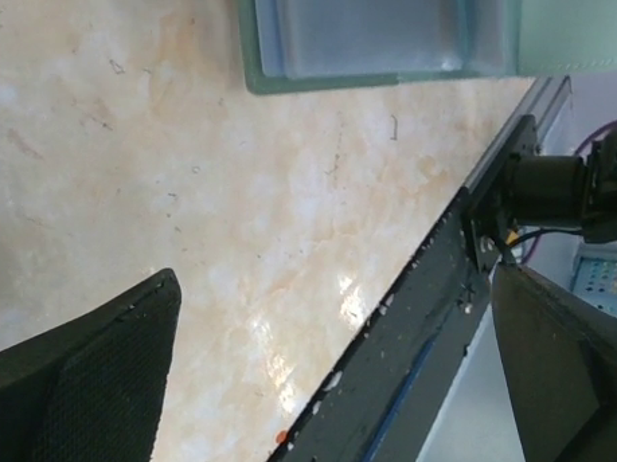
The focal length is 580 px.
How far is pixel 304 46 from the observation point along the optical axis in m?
0.180

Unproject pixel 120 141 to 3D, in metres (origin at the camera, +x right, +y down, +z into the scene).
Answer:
(-0.059, -0.028, 0.185)

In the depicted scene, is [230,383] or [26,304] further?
[230,383]

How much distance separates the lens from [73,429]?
9.1cm

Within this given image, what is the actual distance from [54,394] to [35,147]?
0.100m

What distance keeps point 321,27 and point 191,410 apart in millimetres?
145

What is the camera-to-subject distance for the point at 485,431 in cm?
51.0

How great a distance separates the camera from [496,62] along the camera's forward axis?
7.09 inches

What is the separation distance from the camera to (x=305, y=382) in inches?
11.13

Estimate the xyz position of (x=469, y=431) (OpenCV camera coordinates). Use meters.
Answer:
(0.132, 0.163, 0.472)

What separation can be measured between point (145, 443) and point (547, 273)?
63.3 cm

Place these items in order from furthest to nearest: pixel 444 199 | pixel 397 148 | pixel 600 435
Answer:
pixel 444 199 → pixel 397 148 → pixel 600 435

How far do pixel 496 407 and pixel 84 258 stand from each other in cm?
45.4

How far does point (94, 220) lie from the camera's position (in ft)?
0.594

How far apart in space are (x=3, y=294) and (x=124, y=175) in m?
0.050

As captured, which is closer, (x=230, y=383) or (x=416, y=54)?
(x=416, y=54)

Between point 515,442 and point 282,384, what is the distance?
1.387 feet

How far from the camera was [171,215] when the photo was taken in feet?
0.675

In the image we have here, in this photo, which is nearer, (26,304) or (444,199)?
(26,304)

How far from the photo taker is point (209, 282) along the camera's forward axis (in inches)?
8.81

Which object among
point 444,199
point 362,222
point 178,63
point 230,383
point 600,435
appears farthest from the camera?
point 444,199

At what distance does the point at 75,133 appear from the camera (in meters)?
0.173

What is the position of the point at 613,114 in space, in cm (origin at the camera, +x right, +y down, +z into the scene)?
(39.6, -15.1, 72.2)
